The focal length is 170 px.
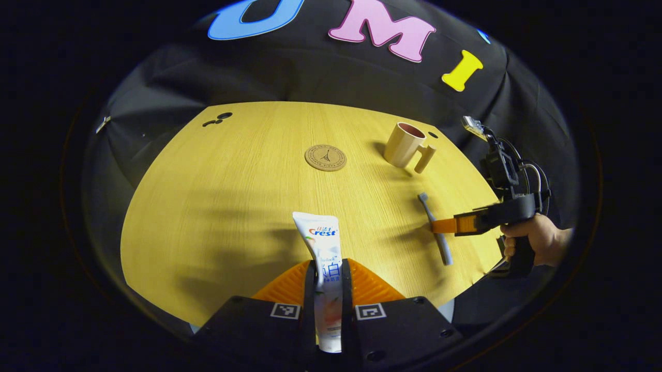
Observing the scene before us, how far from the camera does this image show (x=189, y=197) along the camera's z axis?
204 mm

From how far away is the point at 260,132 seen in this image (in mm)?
360

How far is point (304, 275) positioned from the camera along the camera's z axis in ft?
0.363

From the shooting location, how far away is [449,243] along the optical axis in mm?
247

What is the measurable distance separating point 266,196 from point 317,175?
103 mm

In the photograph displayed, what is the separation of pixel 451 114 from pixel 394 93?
36.3 cm

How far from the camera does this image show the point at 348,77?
0.436m

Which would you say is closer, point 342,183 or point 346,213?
point 346,213

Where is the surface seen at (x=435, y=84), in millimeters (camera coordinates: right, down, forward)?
(428, -489, 437)

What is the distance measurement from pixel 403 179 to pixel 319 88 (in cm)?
44.3

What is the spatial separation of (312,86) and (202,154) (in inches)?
16.80

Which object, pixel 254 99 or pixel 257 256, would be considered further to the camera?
pixel 254 99

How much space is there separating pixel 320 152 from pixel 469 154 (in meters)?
1.013

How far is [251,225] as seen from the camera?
208 millimetres

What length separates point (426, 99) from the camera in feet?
1.697

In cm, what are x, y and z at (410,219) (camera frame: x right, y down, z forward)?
(14.5, 6.1, 27.2)

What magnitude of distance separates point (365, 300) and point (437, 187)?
38.0cm

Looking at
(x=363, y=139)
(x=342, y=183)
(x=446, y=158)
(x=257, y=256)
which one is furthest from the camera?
(x=446, y=158)

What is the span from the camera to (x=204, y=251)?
161 millimetres

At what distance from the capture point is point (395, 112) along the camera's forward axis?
23.54 inches

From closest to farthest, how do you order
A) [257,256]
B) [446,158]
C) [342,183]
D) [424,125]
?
[257,256] < [342,183] < [446,158] < [424,125]

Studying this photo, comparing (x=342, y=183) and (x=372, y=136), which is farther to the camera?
(x=372, y=136)

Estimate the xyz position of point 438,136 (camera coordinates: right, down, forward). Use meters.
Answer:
(0.506, -0.290, 0.622)
